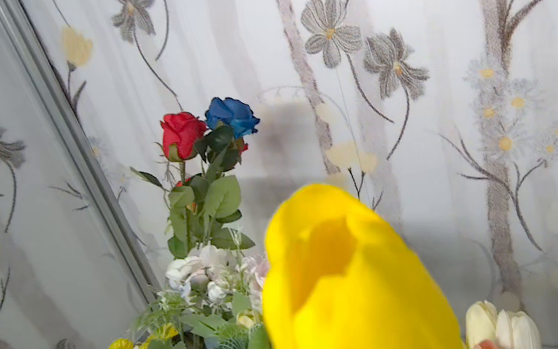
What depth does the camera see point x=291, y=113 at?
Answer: Depth: 67.9 centimetres.
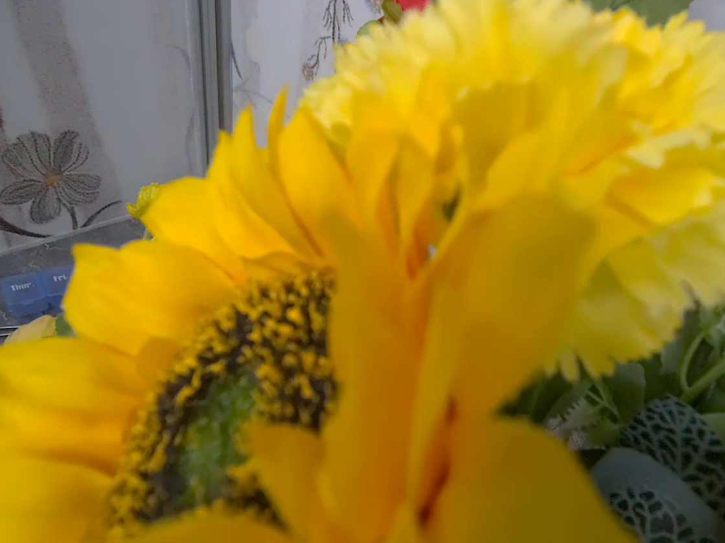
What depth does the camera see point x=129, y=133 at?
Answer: Depth: 60.8 centimetres.
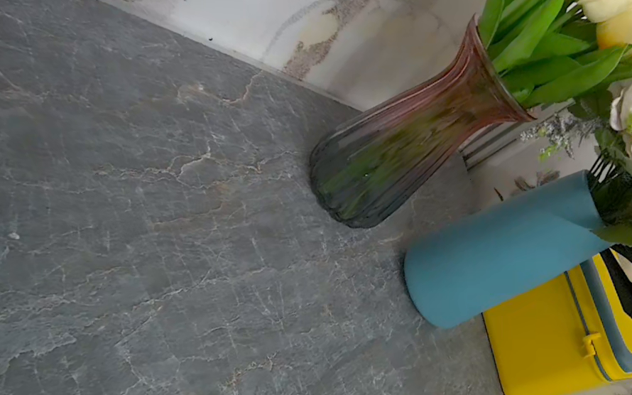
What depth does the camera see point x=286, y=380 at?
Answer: Depth: 36.8 centimetres.
